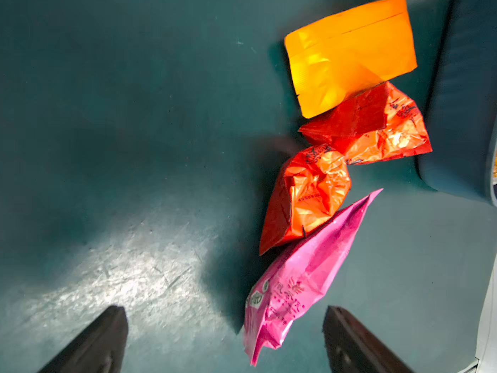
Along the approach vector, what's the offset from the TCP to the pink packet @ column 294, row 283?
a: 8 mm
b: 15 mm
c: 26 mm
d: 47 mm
d
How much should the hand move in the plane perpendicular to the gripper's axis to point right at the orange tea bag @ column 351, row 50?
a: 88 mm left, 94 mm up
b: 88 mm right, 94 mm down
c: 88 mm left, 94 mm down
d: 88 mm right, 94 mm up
d
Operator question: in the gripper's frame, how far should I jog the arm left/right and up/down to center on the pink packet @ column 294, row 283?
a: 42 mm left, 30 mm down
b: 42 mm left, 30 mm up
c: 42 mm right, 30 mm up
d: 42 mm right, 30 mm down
d
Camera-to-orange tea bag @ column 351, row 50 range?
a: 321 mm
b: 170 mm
b
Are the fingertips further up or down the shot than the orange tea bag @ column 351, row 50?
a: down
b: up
a
